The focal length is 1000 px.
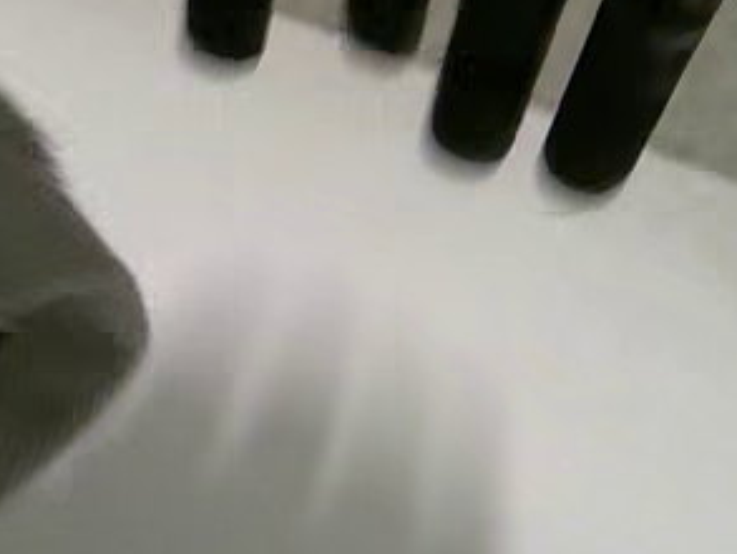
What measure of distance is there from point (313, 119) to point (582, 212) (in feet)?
0.446

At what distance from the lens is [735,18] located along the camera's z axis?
2.060ft

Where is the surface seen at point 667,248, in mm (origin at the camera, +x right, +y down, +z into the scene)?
(139, -13, 493)

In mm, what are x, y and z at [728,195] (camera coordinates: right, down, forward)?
(212, -48, 631)

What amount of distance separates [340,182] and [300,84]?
0.122 m

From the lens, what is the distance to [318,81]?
540 millimetres

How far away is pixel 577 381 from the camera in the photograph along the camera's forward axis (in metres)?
0.328

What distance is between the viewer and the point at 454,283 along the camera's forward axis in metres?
0.366

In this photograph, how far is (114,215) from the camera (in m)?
0.324

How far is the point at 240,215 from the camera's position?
0.357m

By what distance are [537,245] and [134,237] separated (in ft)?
0.610

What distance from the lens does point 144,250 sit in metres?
0.309

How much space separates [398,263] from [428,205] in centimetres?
7.2

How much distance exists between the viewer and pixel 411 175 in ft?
1.504

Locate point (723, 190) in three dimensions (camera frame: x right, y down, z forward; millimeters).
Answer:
(210, -51, 633)

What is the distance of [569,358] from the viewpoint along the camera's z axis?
1.122 ft
